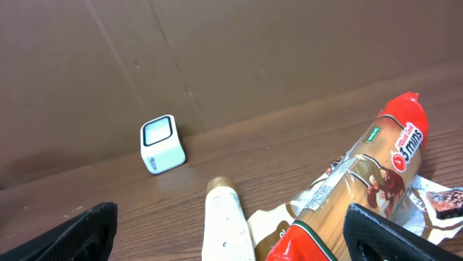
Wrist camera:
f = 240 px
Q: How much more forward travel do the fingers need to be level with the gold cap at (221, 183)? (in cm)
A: About 21.2 cm
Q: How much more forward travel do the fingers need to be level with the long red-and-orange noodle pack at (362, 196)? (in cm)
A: About 9.9 cm
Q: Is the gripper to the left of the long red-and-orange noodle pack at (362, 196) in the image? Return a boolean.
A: True
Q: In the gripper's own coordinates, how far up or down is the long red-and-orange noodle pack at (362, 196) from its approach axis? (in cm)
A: Down 7.3 cm
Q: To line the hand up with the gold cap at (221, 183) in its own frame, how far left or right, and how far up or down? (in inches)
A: Left 0.5 in and down 5.8 in
